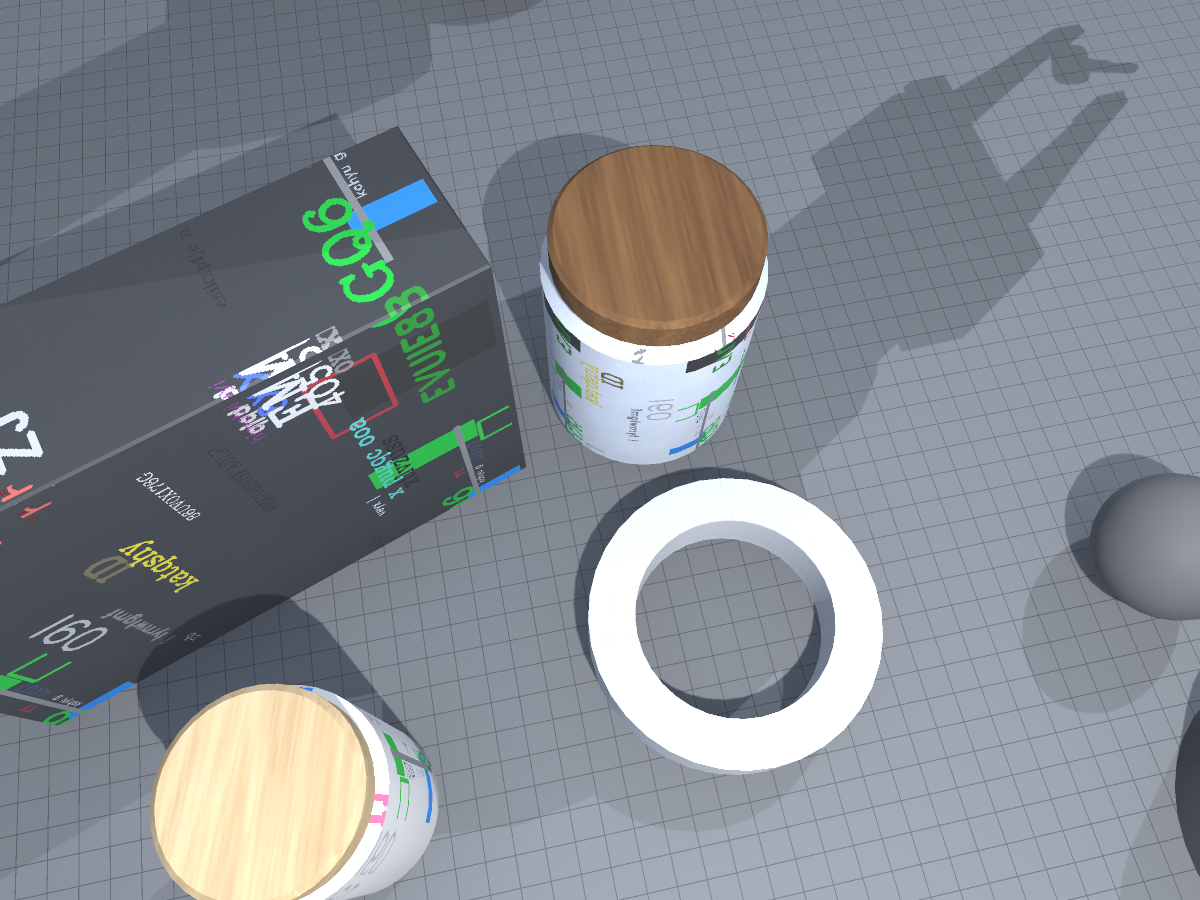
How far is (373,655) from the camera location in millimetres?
370

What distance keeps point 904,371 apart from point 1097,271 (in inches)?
4.44

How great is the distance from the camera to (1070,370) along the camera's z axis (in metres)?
0.422

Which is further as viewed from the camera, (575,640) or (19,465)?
(575,640)

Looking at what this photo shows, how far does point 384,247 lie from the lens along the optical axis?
26.2 centimetres

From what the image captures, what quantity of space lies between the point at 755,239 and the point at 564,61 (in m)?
0.237

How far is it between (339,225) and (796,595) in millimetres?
229

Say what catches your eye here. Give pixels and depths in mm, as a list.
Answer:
- jar (290,799): 239 mm

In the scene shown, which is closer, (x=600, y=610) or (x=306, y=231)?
(x=306, y=231)

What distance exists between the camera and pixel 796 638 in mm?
374

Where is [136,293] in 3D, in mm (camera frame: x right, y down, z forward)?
(-127, -43, 255)

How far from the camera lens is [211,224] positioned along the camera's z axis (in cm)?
26.4

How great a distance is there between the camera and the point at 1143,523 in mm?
344

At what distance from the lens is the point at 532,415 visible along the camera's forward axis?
0.411 m

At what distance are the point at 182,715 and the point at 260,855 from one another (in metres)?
0.148

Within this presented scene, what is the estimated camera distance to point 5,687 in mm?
308

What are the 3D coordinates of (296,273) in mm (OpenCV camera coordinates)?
(-84, -49, 258)

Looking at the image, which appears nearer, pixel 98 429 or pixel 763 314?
pixel 98 429
